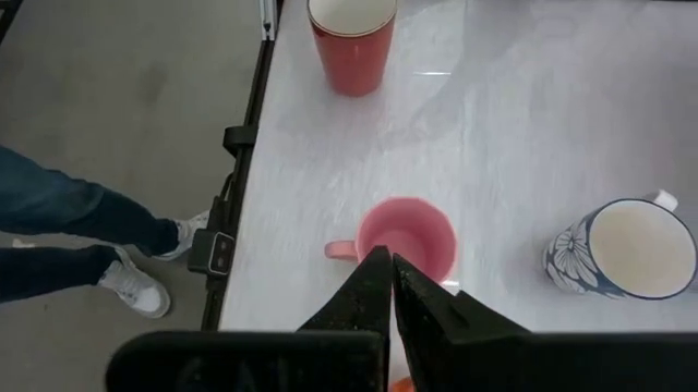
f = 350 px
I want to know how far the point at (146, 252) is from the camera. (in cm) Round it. 107 centimeters.
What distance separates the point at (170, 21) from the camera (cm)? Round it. 162 centimeters.
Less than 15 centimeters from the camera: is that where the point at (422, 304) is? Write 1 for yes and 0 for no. 1
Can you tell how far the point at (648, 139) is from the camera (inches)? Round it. 17 inches.
